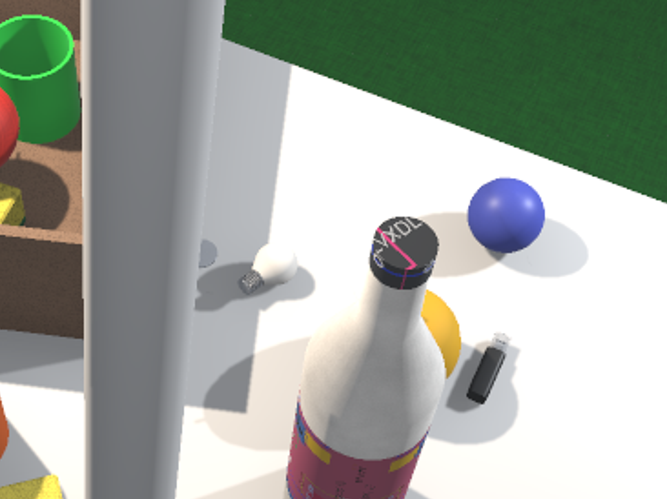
### In this picture, how far from the camera is the mug at (31, 55), in mm? Reply in plain English.
Somewhere near 963mm.

### In this picture, how far from the camera is the surface at (436, 86), in mm? Reply in plain English.
Somewhere near 2086mm.

### In this picture, how far from the camera is the surface at (104, 208), in mm? Reply in plain English.
Somewhere near 404mm.

### In this picture, how far from the camera is the surface at (452, 102), in mm? Reply in plain English.
Somewhere near 2068mm.

### In this picture, how far from the camera is the surface at (44, 299), in mm? Reply in plain English.
Somewhere near 818mm.

### In this picture, how far from the camera is the surface at (57, 161), in mm? Reply in plain English.
Somewhere near 946mm.

